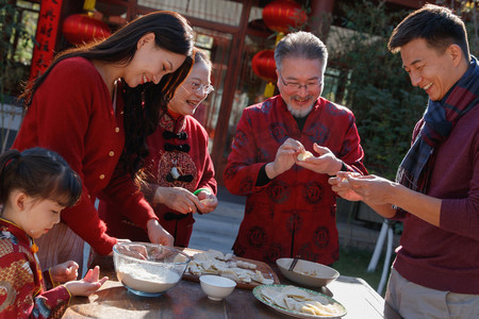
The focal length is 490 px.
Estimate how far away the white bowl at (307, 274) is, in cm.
203.7
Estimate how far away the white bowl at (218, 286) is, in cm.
166.5
